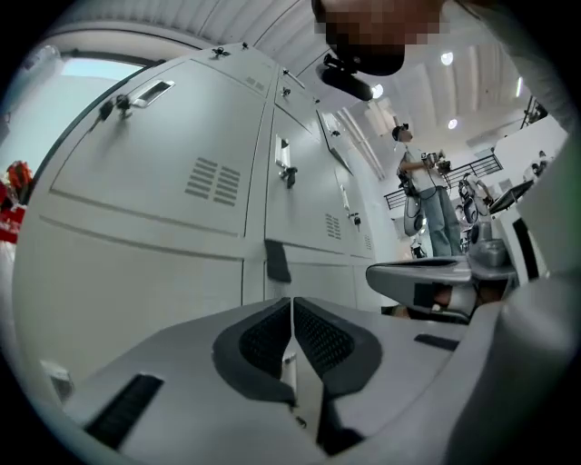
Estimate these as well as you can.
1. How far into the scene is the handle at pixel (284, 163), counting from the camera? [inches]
10.6
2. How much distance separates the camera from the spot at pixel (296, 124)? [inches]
14.8
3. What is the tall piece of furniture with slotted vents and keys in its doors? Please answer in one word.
Locker
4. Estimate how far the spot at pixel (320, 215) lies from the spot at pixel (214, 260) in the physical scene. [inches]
9.7
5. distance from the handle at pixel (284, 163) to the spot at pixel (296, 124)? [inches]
8.9
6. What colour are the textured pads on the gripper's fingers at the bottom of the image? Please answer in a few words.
Black
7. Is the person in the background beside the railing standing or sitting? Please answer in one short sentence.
The person in the background is standing.
